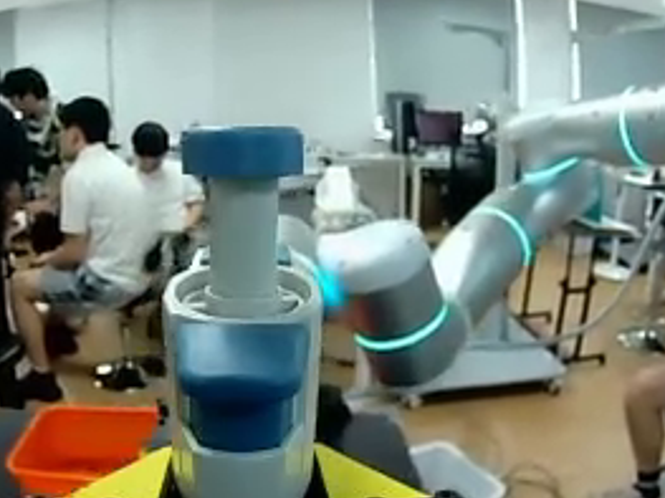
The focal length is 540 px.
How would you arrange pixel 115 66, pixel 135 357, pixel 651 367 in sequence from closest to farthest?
1. pixel 651 367
2. pixel 135 357
3. pixel 115 66

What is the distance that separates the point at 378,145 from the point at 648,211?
3081 millimetres

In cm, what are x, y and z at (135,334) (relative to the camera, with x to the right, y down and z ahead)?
(-112.6, 50.3, 292.3)

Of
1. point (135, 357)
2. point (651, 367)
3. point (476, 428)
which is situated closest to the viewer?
point (651, 367)

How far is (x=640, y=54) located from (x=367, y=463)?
22.165 feet

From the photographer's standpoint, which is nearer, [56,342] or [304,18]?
[56,342]

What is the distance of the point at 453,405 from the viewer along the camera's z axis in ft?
7.28

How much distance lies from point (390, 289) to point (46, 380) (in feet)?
7.43

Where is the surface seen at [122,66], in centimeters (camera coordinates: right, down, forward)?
(-205.8, -185.7, 488.9)

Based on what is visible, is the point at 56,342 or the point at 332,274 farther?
the point at 56,342

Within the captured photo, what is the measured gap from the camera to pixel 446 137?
533.5 centimetres

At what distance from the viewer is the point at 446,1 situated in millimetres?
5213

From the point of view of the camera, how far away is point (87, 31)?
4.80m

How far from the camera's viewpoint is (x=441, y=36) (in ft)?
17.45

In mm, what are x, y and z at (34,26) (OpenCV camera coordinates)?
(-3066, -2407, 4694)

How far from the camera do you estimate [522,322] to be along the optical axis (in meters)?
2.94

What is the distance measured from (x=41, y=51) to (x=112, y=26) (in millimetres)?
834

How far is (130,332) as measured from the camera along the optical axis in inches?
115.50

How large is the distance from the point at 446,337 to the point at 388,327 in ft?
0.21

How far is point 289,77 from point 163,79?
1.26 meters

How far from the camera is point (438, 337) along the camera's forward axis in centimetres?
52.6

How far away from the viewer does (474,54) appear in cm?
542.2

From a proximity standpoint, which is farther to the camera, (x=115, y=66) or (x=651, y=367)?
(x=115, y=66)
